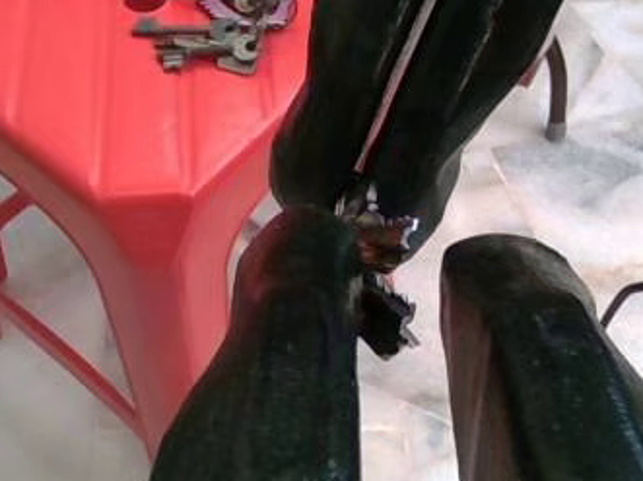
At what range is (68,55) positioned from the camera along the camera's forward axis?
47.1 centimetres

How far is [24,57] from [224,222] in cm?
15.5

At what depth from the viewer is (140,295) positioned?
48.5 centimetres

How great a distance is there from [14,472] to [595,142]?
2.606 feet

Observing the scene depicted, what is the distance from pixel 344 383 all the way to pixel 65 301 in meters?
0.861

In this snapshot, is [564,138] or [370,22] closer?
[370,22]

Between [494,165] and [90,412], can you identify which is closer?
[90,412]

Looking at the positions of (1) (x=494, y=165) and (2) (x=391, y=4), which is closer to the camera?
(2) (x=391, y=4)

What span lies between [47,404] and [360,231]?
2.564 ft

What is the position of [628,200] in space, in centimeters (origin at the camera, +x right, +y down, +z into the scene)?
(38.9, -5.1, 99.2)

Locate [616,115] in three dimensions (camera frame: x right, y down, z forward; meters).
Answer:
(0.402, -0.172, 1.062)

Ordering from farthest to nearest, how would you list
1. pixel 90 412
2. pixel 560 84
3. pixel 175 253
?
1. pixel 560 84
2. pixel 90 412
3. pixel 175 253

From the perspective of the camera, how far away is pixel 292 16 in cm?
49.1

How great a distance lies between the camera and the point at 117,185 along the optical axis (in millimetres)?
427

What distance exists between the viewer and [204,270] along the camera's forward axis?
489mm

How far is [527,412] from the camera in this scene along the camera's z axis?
6.5cm

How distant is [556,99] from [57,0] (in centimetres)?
68.3

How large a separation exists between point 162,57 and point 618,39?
86.7cm

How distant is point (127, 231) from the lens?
17.16 inches

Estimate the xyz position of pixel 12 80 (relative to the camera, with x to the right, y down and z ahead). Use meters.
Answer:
(-0.180, -0.094, 0.462)

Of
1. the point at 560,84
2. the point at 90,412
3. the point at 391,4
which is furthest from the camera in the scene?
the point at 560,84

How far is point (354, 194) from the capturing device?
12.4 cm

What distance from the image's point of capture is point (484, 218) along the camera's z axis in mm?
966
